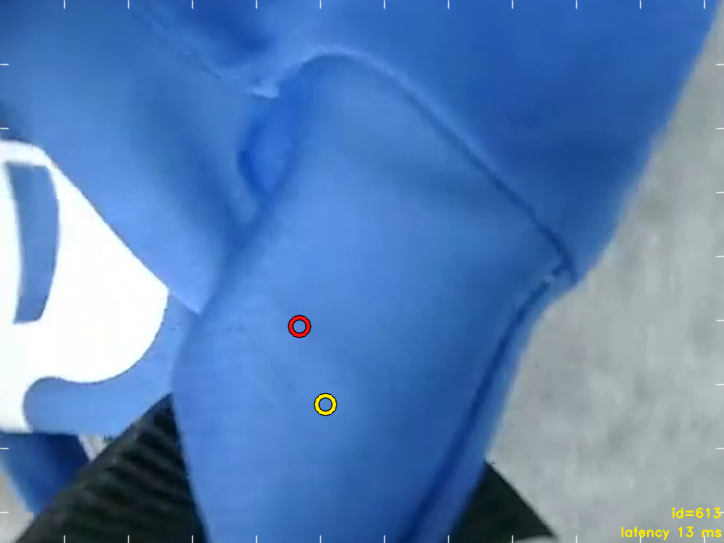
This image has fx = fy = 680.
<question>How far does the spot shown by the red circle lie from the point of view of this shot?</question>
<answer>Depth: 0.082 metres.</answer>
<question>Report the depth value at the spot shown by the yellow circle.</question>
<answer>I'd estimate 0.081 metres.</answer>
